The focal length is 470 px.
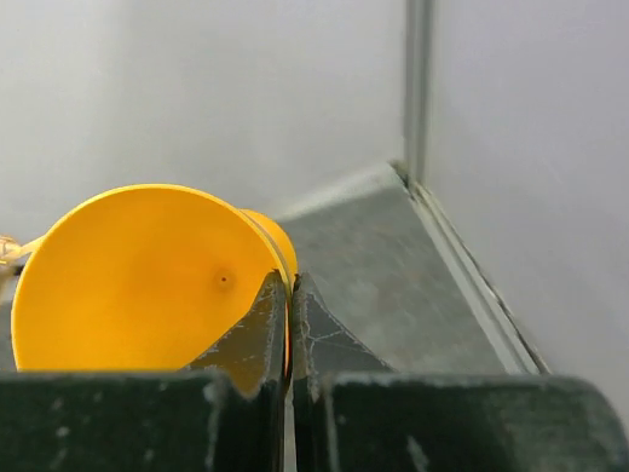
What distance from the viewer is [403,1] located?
57.6 centimetres

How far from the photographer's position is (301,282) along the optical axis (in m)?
0.13

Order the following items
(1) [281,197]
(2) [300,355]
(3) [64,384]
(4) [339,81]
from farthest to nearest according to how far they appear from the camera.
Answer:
1. (1) [281,197]
2. (4) [339,81]
3. (2) [300,355]
4. (3) [64,384]

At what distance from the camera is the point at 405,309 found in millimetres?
627

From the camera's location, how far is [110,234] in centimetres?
14.6

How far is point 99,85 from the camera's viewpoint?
0.52 metres

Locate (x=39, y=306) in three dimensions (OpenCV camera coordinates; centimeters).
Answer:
(-8.0, 2.1, 13.3)

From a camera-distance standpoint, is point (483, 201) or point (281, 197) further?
point (281, 197)

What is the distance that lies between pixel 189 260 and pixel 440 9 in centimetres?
49.9

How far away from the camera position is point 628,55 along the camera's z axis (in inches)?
12.94

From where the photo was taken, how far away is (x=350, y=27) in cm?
57.9

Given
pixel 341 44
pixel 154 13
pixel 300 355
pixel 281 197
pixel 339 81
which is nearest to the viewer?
pixel 300 355

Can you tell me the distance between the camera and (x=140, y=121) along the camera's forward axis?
574 mm

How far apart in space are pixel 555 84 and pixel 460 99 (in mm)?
175

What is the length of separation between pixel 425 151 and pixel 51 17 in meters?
0.52

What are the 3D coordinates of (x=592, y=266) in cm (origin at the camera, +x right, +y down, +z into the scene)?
(25.1, 2.8, 43.5)

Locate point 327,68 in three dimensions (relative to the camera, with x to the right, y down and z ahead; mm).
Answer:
(16, -217, 610)

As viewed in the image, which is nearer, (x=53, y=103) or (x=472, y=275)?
(x=53, y=103)

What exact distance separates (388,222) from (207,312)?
1.832ft

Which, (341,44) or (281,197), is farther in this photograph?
(281,197)

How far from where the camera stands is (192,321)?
185mm

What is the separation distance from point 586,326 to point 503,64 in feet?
0.89

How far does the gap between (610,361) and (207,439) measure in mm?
520
